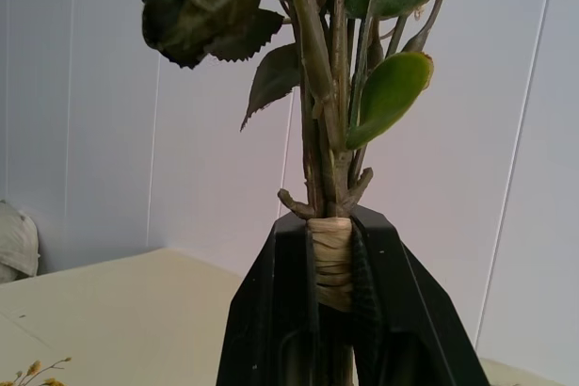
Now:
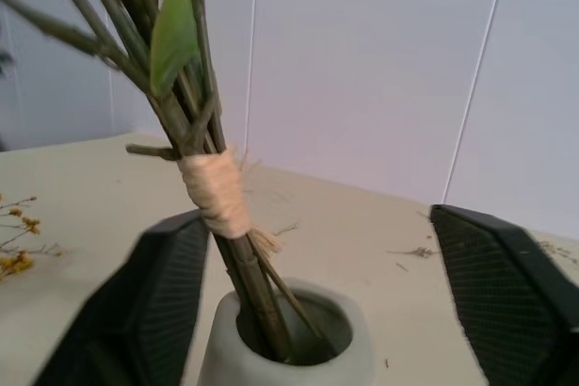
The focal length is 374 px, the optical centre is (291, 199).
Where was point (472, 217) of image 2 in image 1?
on the gripper
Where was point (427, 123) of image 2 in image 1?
[454, 263]
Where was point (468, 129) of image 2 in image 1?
[496, 272]
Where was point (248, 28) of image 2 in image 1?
[279, 165]
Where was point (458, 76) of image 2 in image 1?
[481, 221]
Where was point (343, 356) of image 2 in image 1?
out of view
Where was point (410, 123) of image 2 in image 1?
[436, 262]
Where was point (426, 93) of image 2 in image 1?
[451, 234]
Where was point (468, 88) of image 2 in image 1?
[493, 233]
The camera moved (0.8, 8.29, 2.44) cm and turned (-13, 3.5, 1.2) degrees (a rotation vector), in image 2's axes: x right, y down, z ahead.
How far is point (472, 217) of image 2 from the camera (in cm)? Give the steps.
Same point in image 1: it moves with the camera, so can't triangulate
Depth by eye ≈ 8.5 cm
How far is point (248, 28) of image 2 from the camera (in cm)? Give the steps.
Same point in image 1: (279, 165)
Lens distortion: small
Corrected for the turn = (279, 165) rotated by (13, -3.5, -1.2) degrees = (253, 76)
Disparity in y = 76 − 28 = 48 px
Pixels from centre = 76 − 199 = -123 px
Depth = (focal length × move down − pixels from centre × move ahead) ÷ disparity = (374 × 8.29 − (-123) × 2.44) ÷ 48 = (3100.46 − (-300.12)) ÷ 48 = 3400.58 ÷ 48 = 70.8 cm
